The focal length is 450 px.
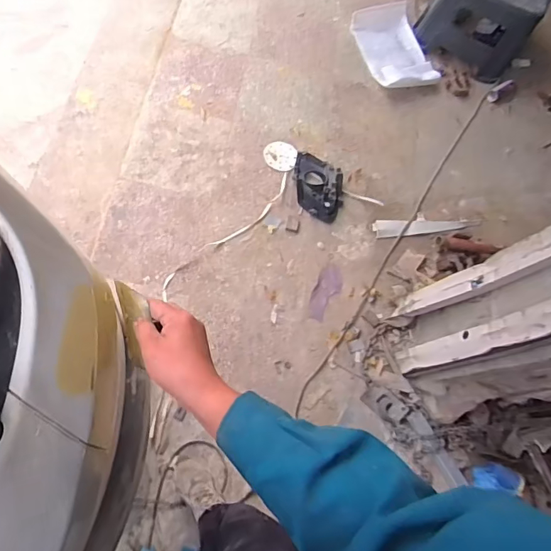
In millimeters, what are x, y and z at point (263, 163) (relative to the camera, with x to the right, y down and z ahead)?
(-60, -459, 1826)

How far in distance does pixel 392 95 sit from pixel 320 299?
3.481ft

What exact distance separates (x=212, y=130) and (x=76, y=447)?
1575mm

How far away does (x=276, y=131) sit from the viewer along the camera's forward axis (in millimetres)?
1886

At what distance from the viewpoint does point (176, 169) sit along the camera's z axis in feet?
5.706

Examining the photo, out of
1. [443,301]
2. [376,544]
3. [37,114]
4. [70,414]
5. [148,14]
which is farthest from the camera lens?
[148,14]

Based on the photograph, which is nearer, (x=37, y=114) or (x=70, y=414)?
(x=70, y=414)

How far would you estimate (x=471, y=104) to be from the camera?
2.216 metres

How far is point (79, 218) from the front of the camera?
61.38 inches

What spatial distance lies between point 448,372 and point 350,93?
1265 mm

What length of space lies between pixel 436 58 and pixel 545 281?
1482 mm

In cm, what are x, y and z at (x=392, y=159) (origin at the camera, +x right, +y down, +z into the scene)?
(47.2, -49.8, 199.5)

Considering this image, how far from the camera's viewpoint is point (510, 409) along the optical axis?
1.670 m

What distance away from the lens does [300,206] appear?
1.787 m

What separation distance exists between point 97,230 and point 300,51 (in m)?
1.314

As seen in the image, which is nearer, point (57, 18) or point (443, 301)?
point (443, 301)

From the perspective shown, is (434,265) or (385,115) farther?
(385,115)

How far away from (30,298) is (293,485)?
0.317 m

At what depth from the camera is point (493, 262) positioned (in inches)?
52.72

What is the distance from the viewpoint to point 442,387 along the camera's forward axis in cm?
154.3

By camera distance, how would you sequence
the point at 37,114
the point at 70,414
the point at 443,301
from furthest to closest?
the point at 37,114
the point at 443,301
the point at 70,414

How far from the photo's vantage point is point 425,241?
6.054ft

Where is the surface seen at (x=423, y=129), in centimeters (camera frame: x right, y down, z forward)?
(63.4, -66.1, 212.3)
